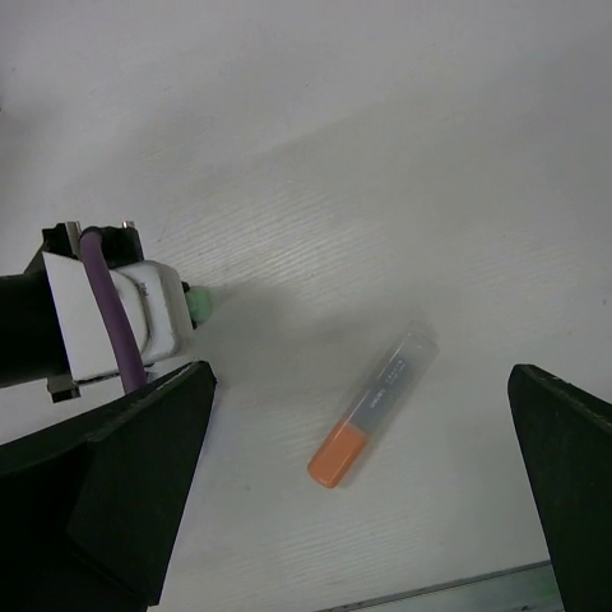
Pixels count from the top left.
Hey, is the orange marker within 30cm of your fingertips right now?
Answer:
Yes.
